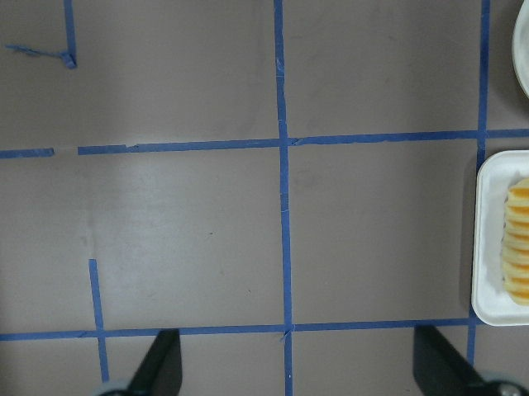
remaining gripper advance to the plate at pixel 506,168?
31 cm

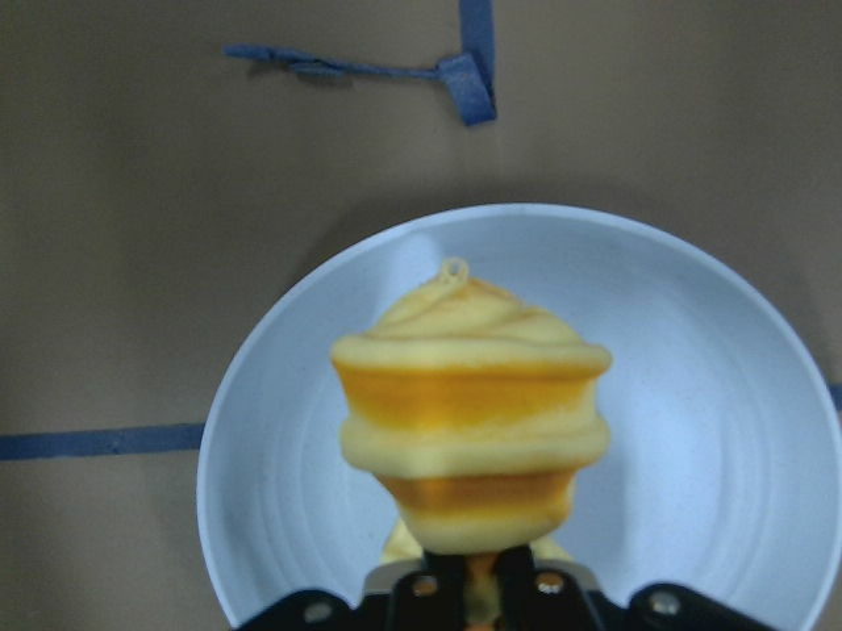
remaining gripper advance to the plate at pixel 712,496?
4 cm

